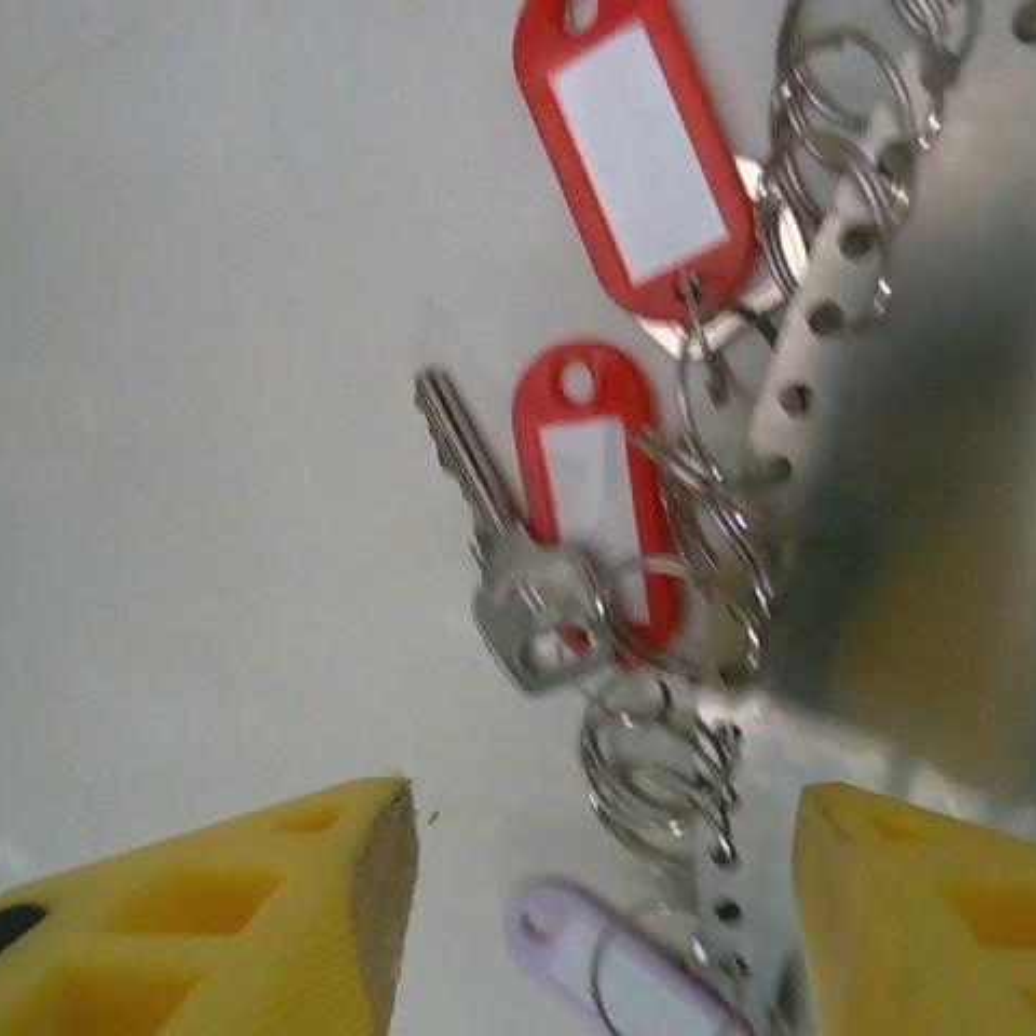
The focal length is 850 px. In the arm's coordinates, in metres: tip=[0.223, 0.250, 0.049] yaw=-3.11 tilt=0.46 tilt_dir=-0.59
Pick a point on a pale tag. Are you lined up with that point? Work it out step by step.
Pale tag: at (603, 961)
Going straight down, the gripper lands at: (696, 698)
Gap right in the picture ≈ -0.016 m
Gap up in the picture ≈ -0.052 m
Picture right, in the arm's axes = (cos(yaw), sin(yaw)) = (cos(-3.11), sin(-3.11)) = (-1.000, -0.032)
Picture up, in the arm's axes = (-sin(yaw), cos(yaw)) = (0.032, -1.000)
Move = gap right × picture right + gap up × picture up = -0.016 × (-1.000, -0.032) + (-0.052) × (0.032, -1.000) = (0.014, 0.053) m
Goal = tip + move = (0.223, 0.250) + (0.014, 0.053) = (0.237, 0.303) m
Distance to move = √(0.014² + 0.053²) = 0.055 m
Lined up (within 0.02 m)? 0.055 ≥ 0.02, so no
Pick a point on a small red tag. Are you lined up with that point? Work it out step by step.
Small red tag: at (594, 486)
Going straight down, the gripper lands at: (696, 698)
Gap right in the picture ≈ -0.017 m
Gap up in the picture ≈ 0.031 m
Picture right, in the arm's axes = (cos(yaw), sin(yaw)) = (cos(-3.11), sin(-3.11)) = (-1.000, -0.032)
Picture up, in the arm's axes = (-sin(yaw), cos(yaw)) = (0.032, -1.000)
Move = gap right × picture right + gap up × picture up = -0.017 × (-1.000, -0.032) + 0.031 × (0.032, -1.000) = (0.018, -0.030) m
Goal = tip + move = (0.223, 0.250) + (0.018, -0.030) = (0.241, 0.220) m
Distance to move = √(0.018² + (-0.030)²) = 0.035 m
Lined up (within 0.02 m)? 0.035 ≥ 0.02, so no
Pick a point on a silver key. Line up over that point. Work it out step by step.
Silver key: at (495, 551)
Going straight down, the gripper lands at: (696, 698)
Gap right in the picture ≈ -0.033 m
Gap up in the picture ≈ 0.019 m
Picture right, in the arm's axes = (cos(yaw), sin(yaw)) = (cos(-3.11), sin(-3.11)) = (-1.000, -0.032)
Picture up, in the arm's axes = (-sin(yaw), cos(yaw)) = (0.032, -1.000)
Move = gap right × picture right + gap up × picture up = -0.033 × (-1.000, -0.032) + 0.019 × (0.032, -1.000) = (0.034, -0.018) m
Goal = tip + move = (0.223, 0.250) + (0.034, -0.018) = (0.257, 0.232) m
Distance to move = √(0.034² + (-0.018)²) = 0.038 m
Lined up to begin with (within 0.02 m)? 0.038 ≥ 0.02, so no
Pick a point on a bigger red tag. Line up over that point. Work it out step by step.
Bigger red tag: at (631, 152)
Going straight down, the gripper lands at: (696, 698)
Gap right in the picture ≈ -0.010 m
Gap up in the picture ≈ 0.076 m
Picture right, in the arm's axes = (cos(yaw), sin(yaw)) = (cos(-3.11), sin(-3.11)) = (-1.000, -0.032)
Picture up, in the arm's axes = (-sin(yaw), cos(yaw)) = (0.032, -1.000)
Move = gap right × picture right + gap up × picture up = -0.010 × (-1.000, -0.032) + 0.076 × (0.032, -1.000) = (0.012, -0.076) m
Goal = tip + move = (0.223, 0.250) + (0.012, -0.076) = (0.235, 0.174) m
Distance to move = √(0.012² + (-0.076)²) = 0.077 m
Lined up to begin with (within 0.02 m)? 0.077 ≥ 0.02, so no
